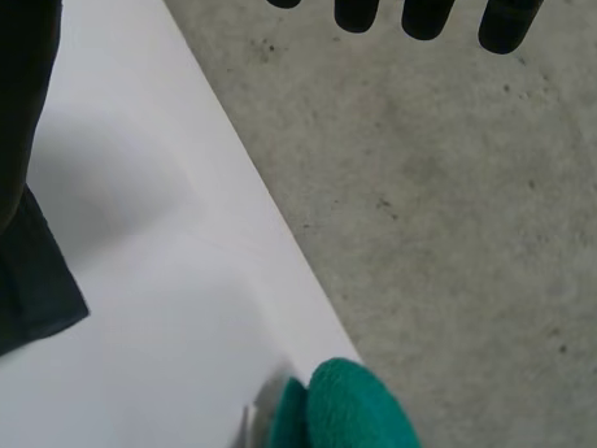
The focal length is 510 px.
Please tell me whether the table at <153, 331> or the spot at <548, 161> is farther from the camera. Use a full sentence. Depth comparison of the table at <153, 331> and the spot at <548, 161>: the farther is the spot at <548, 161>.
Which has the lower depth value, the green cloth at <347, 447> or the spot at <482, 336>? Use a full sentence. Of the green cloth at <347, 447> and the spot at <482, 336>, the one in front from the camera's view is the green cloth at <347, 447>.
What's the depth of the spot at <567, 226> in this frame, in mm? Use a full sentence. The z-distance from the camera to the spot at <567, 226> is 534 mm.
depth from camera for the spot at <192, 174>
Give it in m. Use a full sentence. From the viewpoint of this photo, the spot at <192, 174> is 0.408 m away.
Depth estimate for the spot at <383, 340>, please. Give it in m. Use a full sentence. The spot at <383, 340> is at a depth of 0.610 m.
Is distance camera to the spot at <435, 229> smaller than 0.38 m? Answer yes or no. No.
